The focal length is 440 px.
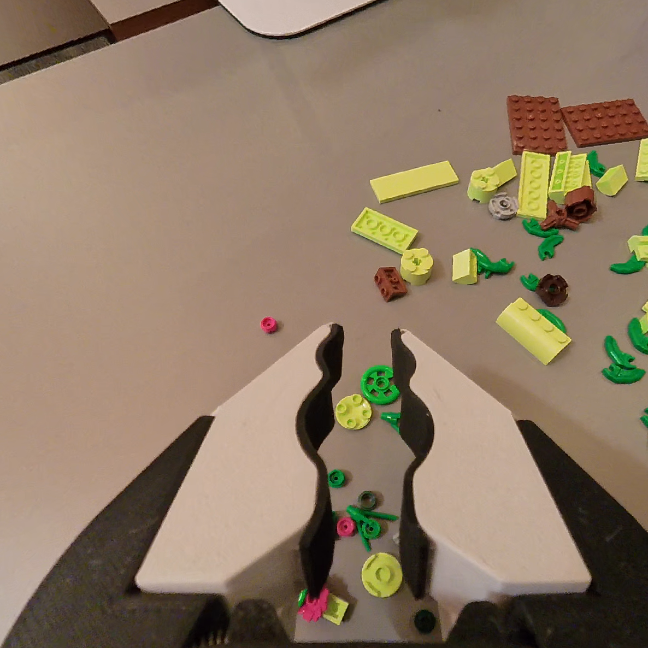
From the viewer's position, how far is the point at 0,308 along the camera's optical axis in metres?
0.236

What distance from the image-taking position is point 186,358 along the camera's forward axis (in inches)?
8.45

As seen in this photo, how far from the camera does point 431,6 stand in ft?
1.127

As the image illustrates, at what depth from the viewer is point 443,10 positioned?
34.1 centimetres

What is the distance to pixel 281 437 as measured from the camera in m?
0.089

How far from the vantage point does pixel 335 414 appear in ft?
0.624

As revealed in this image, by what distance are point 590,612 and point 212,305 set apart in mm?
203

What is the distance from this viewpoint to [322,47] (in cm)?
32.6

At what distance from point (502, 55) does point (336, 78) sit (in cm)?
11.5

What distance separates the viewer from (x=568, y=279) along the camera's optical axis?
0.220 metres

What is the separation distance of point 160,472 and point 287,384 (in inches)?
1.35

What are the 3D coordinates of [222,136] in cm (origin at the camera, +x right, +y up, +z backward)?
(-5.8, 10.7, -28.9)

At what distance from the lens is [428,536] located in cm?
6.5

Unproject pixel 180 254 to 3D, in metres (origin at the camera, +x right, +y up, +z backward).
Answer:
(-0.072, 0.032, -0.246)

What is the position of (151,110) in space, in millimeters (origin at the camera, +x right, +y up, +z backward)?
(-102, 126, -303)
